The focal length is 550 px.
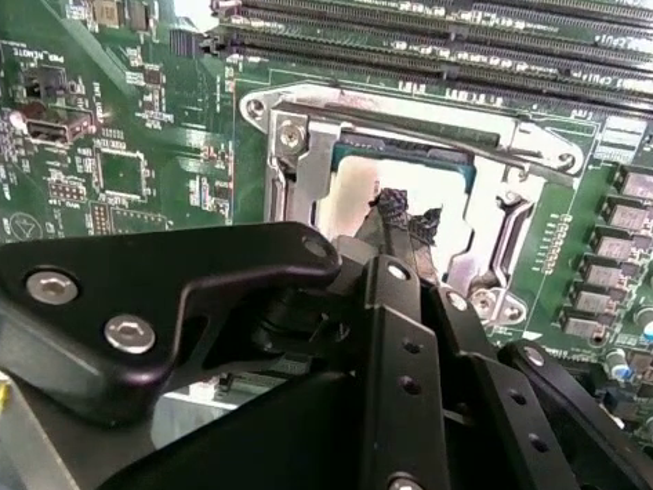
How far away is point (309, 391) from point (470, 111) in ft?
0.345

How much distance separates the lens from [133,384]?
0.224ft

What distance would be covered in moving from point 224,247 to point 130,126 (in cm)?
9.8

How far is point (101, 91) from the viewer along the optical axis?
0.576 feet

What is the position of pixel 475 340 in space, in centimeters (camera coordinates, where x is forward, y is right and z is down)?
(11.2, 3.1, 2.0)

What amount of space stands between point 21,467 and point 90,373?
1.8cm

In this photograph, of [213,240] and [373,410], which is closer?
[373,410]

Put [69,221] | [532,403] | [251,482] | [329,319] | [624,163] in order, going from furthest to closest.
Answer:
[69,221] > [624,163] > [329,319] > [532,403] > [251,482]

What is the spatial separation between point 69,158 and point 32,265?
4.94 inches

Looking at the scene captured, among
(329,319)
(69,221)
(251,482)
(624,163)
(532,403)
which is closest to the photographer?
(251,482)

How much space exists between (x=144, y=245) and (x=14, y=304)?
0.97 inches

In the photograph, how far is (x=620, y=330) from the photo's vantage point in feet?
0.604

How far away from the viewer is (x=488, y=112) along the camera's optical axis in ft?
0.514

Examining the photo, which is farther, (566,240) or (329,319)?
(566,240)

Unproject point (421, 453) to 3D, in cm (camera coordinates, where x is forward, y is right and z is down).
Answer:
(6.8, 1.2, 2.7)

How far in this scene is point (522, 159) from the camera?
16.0cm

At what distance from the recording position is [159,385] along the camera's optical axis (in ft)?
0.235

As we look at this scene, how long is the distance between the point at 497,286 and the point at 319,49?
9.3cm

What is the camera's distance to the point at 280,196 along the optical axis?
0.575ft

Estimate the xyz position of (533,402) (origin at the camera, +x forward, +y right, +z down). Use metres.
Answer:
(0.092, 0.036, 0.027)

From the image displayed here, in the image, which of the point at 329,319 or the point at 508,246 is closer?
the point at 329,319

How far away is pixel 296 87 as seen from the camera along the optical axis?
16.3 centimetres

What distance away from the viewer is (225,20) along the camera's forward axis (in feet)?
0.502
